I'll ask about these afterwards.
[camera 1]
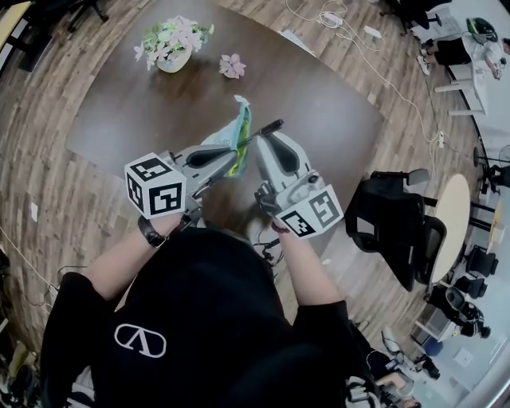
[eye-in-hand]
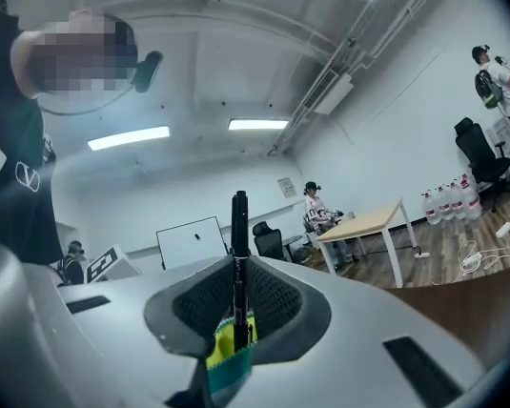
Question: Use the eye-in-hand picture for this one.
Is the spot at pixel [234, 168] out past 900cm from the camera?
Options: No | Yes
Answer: No

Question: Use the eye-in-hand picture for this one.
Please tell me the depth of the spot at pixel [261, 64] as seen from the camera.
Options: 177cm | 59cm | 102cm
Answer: 177cm

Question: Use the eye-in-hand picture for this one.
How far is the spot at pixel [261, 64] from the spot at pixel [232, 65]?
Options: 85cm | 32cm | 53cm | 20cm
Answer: 53cm

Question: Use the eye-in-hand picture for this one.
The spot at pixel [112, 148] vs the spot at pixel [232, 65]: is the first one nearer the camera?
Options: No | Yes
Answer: No

